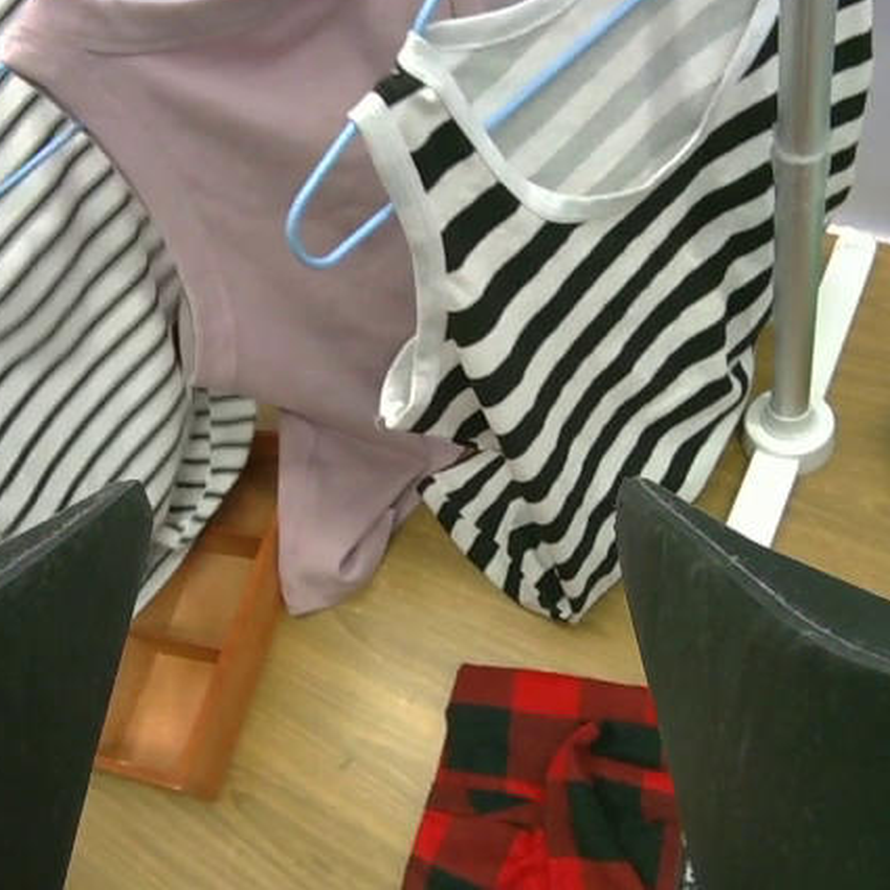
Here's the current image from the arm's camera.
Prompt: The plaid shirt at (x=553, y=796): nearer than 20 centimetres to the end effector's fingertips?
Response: no

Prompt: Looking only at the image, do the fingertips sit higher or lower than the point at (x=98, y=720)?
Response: higher

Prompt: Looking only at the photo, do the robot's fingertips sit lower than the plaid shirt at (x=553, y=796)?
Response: no

